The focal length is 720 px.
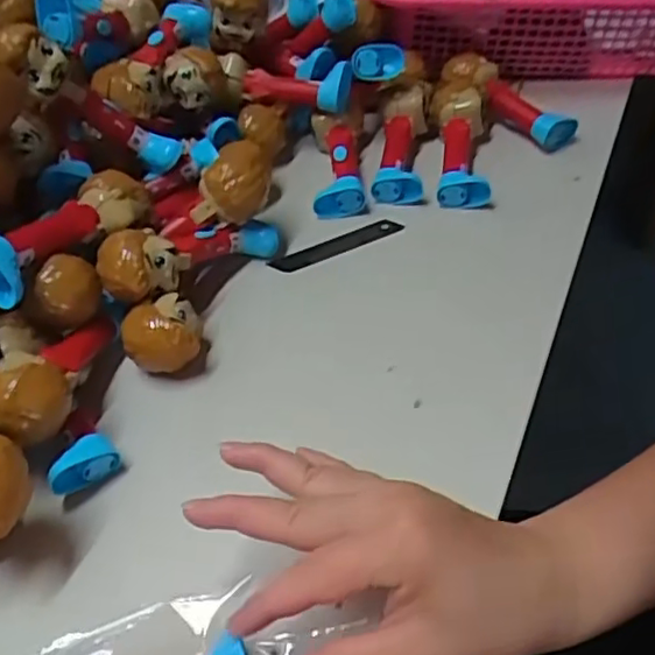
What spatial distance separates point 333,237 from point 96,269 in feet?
0.578

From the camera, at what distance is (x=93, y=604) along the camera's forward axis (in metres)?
0.341

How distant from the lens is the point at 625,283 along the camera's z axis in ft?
5.125

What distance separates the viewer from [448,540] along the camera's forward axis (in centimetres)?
27.3

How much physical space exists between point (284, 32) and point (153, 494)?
0.415 metres

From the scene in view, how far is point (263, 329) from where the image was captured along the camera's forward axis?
0.523 m

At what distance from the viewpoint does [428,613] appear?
0.903 ft

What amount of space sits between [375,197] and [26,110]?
24.6 cm

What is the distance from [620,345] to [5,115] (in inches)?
58.58

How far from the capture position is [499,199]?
1.783 feet

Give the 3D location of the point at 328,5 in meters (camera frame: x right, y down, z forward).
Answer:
(0.000, -0.263, 0.590)

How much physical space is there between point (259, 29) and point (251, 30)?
0.020 meters

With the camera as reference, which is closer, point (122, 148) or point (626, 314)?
point (122, 148)

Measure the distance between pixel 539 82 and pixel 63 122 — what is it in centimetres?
42.3

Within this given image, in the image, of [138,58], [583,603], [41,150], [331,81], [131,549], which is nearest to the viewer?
[583,603]

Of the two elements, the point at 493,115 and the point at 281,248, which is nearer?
the point at 281,248

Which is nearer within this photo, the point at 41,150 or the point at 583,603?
the point at 583,603

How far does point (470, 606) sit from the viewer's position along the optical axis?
0.269 metres

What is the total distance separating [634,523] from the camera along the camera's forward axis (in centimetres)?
31.4

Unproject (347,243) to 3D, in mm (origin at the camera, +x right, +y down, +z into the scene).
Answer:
(15, -61, 517)

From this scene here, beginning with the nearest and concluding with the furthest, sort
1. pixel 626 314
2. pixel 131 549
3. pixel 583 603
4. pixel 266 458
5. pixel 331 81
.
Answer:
pixel 583 603, pixel 266 458, pixel 131 549, pixel 331 81, pixel 626 314

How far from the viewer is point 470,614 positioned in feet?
0.885

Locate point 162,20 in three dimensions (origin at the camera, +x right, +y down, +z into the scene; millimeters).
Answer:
(-126, -235, 552)
